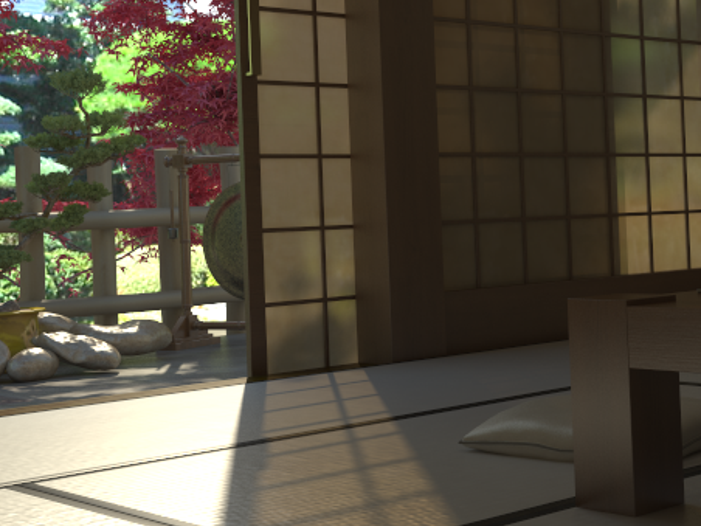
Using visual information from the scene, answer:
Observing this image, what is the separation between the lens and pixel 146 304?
7231 mm

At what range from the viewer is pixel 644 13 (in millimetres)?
5746

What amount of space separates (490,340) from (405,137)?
861mm

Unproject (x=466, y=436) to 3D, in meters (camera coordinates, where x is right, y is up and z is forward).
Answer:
(0.25, -0.37, 2.92)

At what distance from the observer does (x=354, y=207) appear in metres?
4.87

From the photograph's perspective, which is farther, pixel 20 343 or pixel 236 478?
pixel 20 343

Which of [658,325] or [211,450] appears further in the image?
[211,450]

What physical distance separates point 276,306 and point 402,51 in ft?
3.22

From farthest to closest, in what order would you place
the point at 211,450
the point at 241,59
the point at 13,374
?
the point at 13,374
the point at 241,59
the point at 211,450

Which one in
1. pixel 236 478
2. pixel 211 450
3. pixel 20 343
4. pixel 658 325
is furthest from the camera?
pixel 20 343

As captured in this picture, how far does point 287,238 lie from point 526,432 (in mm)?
2058

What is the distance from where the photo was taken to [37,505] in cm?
260

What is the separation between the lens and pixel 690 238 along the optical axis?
5935mm

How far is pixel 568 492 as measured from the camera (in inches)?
95.8

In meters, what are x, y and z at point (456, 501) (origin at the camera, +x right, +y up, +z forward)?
(0.19, -0.41, 2.41)

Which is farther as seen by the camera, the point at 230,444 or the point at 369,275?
the point at 369,275

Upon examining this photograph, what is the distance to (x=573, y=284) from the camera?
5.39m

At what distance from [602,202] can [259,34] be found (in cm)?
173

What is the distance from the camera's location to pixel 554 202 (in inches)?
212

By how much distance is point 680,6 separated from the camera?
5898 mm

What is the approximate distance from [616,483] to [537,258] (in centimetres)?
313

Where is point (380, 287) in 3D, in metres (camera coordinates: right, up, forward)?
(0.11, -0.08, 4.78)

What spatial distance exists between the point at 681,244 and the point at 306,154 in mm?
1970
